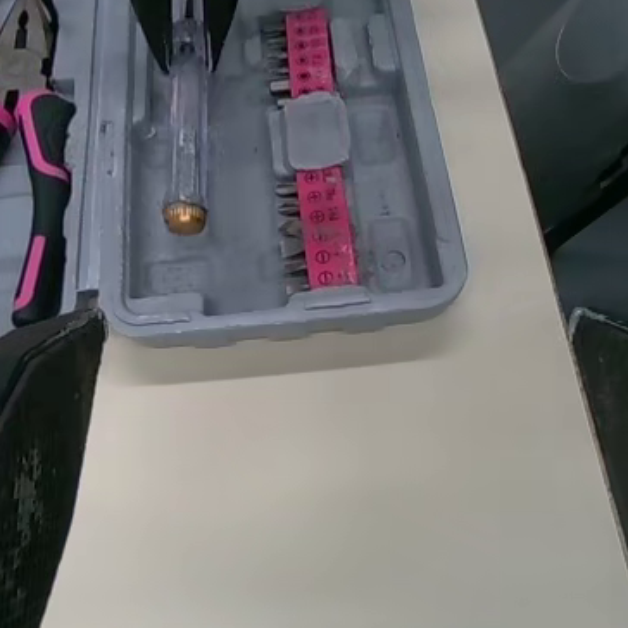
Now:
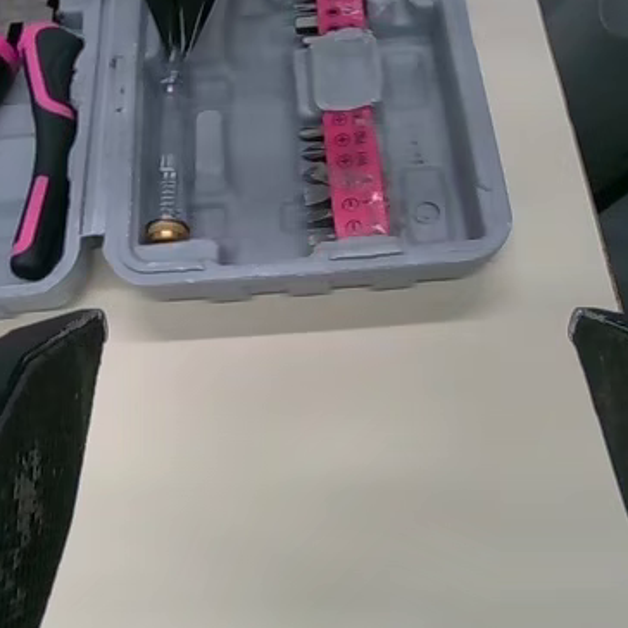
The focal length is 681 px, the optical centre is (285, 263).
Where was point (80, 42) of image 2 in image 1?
[72, 107]
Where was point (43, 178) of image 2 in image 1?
[41, 237]
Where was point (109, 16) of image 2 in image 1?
[98, 83]
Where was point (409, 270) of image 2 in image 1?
[377, 316]
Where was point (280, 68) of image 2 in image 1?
[257, 128]
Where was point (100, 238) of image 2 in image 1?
[95, 293]
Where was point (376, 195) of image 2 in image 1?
[346, 248]
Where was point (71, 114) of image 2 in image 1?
[65, 176]
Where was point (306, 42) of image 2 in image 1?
[280, 104]
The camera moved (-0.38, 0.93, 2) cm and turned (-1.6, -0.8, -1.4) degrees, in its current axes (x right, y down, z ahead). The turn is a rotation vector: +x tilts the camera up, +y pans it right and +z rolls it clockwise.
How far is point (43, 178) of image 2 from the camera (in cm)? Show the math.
In image 1: (41, 237)
Lens distortion: small
Corrected for the turn = (41, 237) rotated by (1.6, 0.8, 1.4) degrees = (52, 212)
Disparity in y = 212 - 178 = 34 px
Pixels from centre = 212 - 263 = -51 px
Depth = (focal length × move down - pixels from centre × move ahead) / disparity = (681 × 0.93 - (-51) × 2) / 34 = (633.33 - (-102)) / 34 = 735.33 / 34 = 21.6 cm
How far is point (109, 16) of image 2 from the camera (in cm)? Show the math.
In image 1: (98, 83)
Lens distortion: small
Corrected for the turn = (98, 83) rotated by (1.6, 0.8, 1.4) degrees = (111, 59)
Disparity in y = 59 - 16 = 43 px
Pixels from centre = 59 - 263 = -204 px
Depth = (focal length × move down - pixels from centre × move ahead) / disparity = (681 × 0.93 - (-204) × 2) / 43 = (633.33 - (-408)) / 43 = 1041.33 / 43 = 24.2 cm
